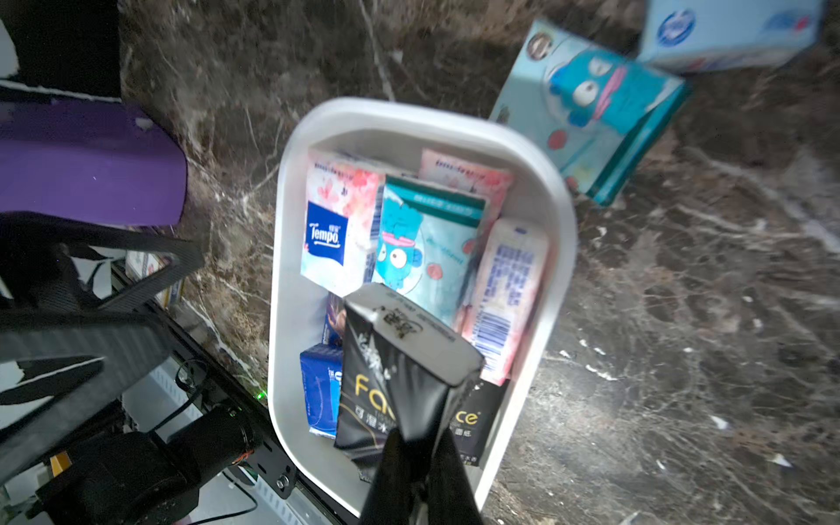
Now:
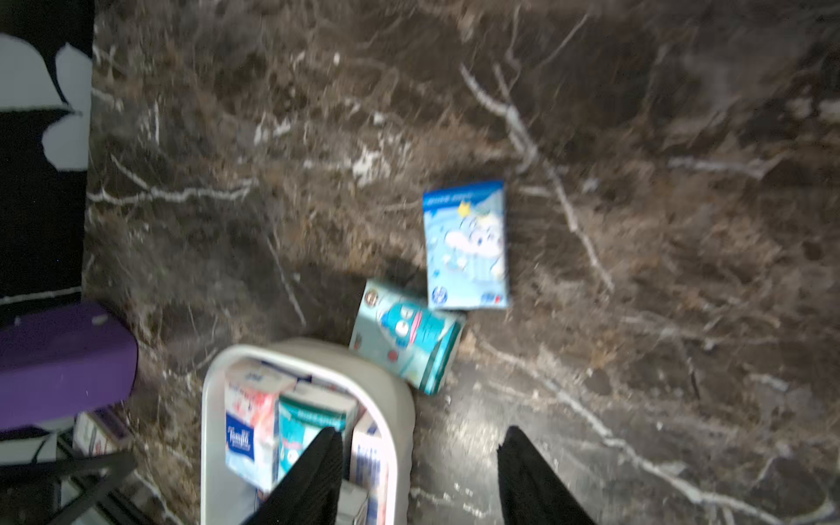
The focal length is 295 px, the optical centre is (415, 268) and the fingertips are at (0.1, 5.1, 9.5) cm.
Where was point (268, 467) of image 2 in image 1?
[360, 274]
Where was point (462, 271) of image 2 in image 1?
out of view
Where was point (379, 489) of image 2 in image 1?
[517, 308]
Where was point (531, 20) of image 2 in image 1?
out of view
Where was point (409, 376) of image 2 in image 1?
[576, 174]
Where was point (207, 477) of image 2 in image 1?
[279, 290]
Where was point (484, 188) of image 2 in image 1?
out of view
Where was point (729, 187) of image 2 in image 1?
out of view
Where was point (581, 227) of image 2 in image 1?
out of view
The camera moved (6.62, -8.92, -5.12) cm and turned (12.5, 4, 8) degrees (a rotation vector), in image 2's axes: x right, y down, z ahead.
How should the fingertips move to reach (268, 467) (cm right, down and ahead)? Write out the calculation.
Same point in image 1: (360, 274)
Lens distortion: small, but non-square pixels can throw off triangulation
Depth by eye ≈ 21.0 cm
Right of the camera ≈ -10.4 cm
Down from the camera ≈ 13.2 cm
Offset = (right, down, depth) - fingertips = (-10.4, 13.2, 21.0) - (0.1, 5.1, 9.5) = (-10.5, 8.1, 11.5) cm
Between the fingers? no
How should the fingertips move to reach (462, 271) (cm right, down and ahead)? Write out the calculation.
Same point in image 1: out of view, so can't triangulate
Depth by eye ≈ 18.5 cm
Right of the camera = (x - centre x) · depth / focal length = (462 - 415) · 18.5 / 295 = 2.9 cm
Down from the camera = (y - centre y) · depth / focal length = (271 - 268) · 18.5 / 295 = 0.2 cm
Offset = (right, down, depth) - fingertips = (2.9, 0.2, 18.5) - (0.1, 5.1, 9.5) = (2.8, -4.9, 9.0) cm
Between the fingers? no
